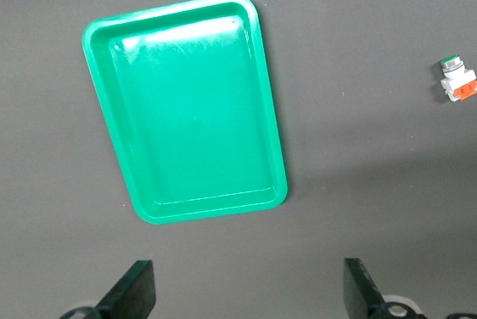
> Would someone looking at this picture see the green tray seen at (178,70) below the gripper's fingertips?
no
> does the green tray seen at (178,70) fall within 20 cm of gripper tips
no
